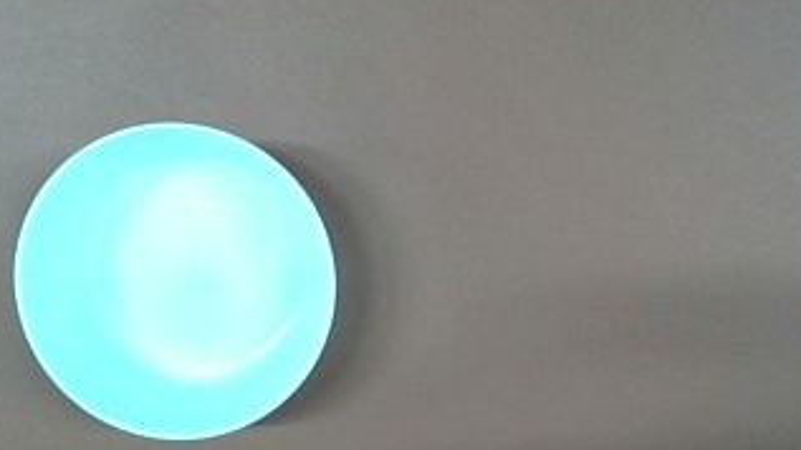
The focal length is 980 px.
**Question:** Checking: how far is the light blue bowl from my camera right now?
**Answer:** Approx. 402 mm.

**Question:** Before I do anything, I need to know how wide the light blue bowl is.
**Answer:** Approx. 120 mm.

